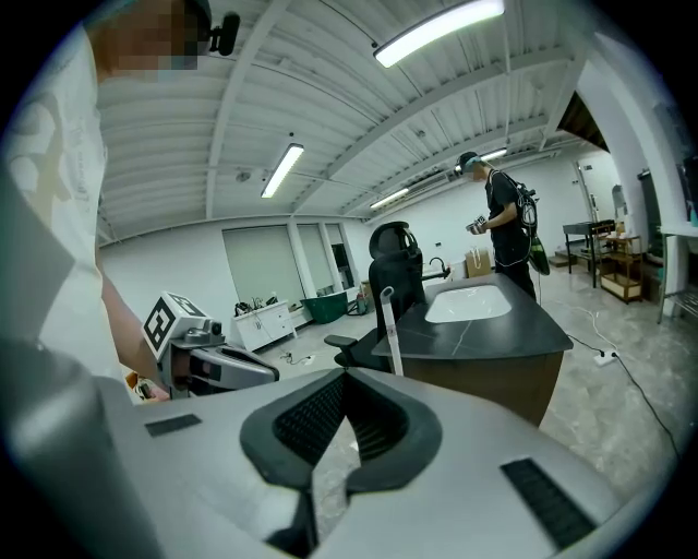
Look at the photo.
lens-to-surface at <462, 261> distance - 11.9 feet
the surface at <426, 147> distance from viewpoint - 8.3 feet
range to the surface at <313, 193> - 10.1 feet
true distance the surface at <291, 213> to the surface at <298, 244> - 2.5 feet
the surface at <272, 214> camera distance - 10.8 feet
